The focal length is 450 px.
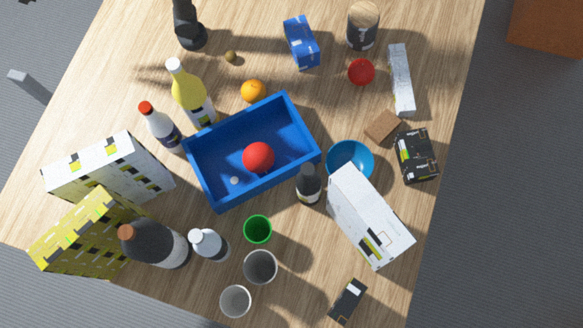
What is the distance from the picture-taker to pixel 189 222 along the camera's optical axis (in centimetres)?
114.9

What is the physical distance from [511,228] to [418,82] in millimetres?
1139

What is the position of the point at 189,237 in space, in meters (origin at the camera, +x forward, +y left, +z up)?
(0.904, 0.205, -0.147)

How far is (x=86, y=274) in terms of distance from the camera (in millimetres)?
988

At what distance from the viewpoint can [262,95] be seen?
1.20 metres

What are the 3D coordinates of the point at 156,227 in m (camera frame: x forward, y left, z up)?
(0.903, 0.272, -0.128)

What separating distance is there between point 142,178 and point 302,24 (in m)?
0.59

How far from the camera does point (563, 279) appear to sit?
1945 mm

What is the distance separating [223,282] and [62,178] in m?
0.44

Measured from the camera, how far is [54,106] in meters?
1.27

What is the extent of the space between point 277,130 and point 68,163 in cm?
52.0

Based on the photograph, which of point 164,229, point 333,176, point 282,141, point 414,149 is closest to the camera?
point 333,176

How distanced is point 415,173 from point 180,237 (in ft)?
1.90

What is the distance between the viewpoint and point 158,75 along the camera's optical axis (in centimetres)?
128.6

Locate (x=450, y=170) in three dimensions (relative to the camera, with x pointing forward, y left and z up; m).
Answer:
(2.119, -0.751, -0.032)

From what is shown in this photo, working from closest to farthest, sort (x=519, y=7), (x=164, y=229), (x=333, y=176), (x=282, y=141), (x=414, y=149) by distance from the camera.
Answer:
(x=333, y=176), (x=164, y=229), (x=414, y=149), (x=282, y=141), (x=519, y=7)

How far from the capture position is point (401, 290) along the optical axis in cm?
107.1

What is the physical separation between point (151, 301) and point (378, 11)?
1.57 metres

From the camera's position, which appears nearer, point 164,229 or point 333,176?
point 333,176

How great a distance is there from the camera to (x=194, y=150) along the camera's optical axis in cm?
119.3

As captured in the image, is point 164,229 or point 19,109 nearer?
point 164,229

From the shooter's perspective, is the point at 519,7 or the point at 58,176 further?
the point at 519,7

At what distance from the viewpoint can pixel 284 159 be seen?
1.19 meters
